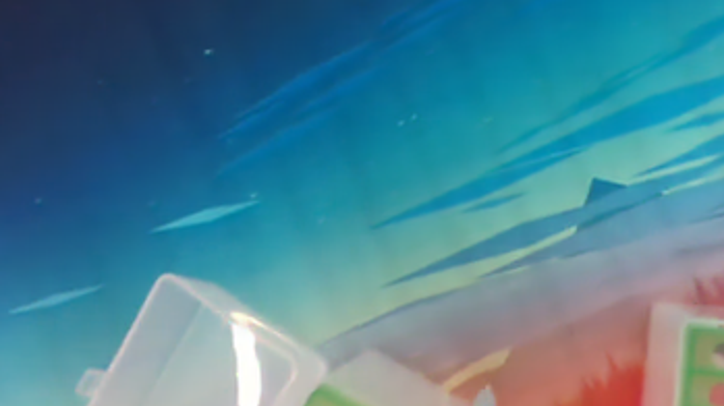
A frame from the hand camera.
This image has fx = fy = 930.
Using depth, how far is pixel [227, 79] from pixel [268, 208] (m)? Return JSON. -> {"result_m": 0.080}
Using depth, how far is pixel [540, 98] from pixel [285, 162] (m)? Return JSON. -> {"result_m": 0.154}
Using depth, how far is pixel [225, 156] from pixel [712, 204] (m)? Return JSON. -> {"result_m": 0.285}
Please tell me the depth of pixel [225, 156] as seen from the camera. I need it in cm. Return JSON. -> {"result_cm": 56.6}
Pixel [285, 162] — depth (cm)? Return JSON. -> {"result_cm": 56.0}
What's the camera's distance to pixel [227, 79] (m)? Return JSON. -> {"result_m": 0.566}
